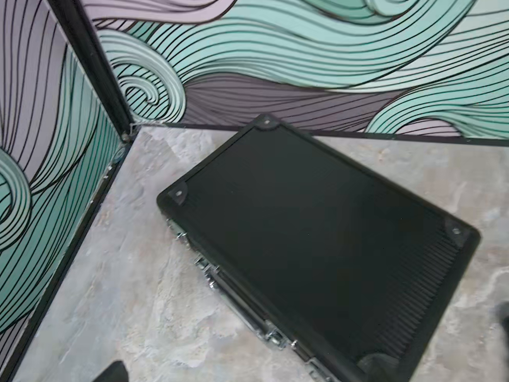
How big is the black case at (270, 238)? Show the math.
Physical span ≈ 29.9 cm
Opposite edges: (171, 184), (435, 330)
Span in pixels = √((435 − 171)² + (330 − 184)²) = 302 px
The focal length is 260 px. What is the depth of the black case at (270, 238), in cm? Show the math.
Distance = focal length × physical span ÷ span in pixels = 260 × 29.9 ÷ 302 = 25.7 cm
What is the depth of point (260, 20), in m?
0.35
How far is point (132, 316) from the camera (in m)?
0.31
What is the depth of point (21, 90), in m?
0.32
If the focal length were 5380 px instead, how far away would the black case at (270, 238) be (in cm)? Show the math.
Distance = focal length × physical span ÷ span in pixels = 5380 × 29.9 ÷ 302 = 532.7 cm
